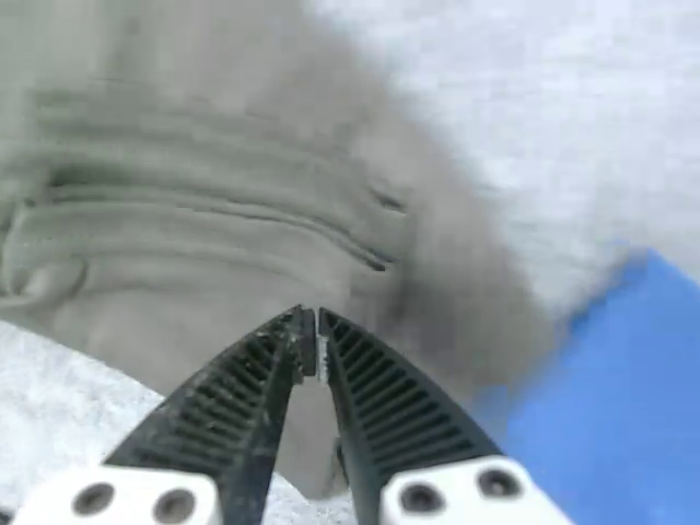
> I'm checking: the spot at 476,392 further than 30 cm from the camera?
No.
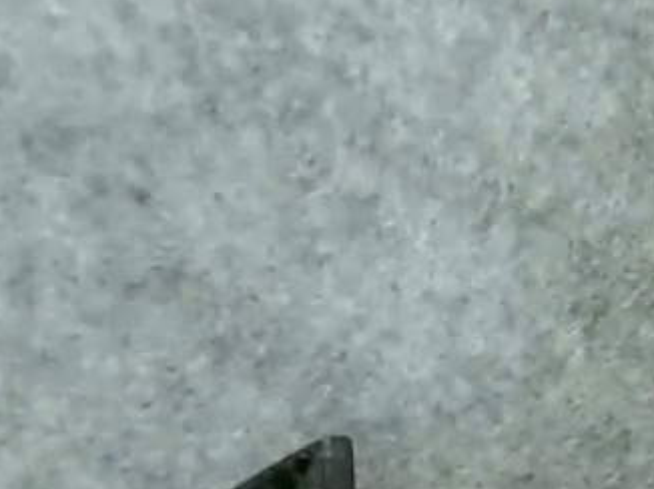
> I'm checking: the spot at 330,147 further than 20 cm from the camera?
No.
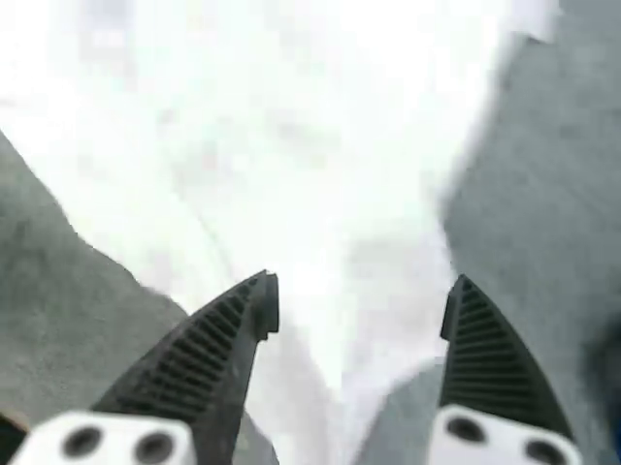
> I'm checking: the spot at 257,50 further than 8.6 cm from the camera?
Yes.
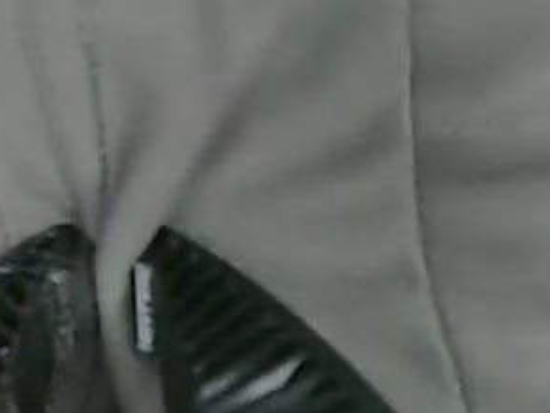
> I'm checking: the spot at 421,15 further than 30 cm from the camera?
No.
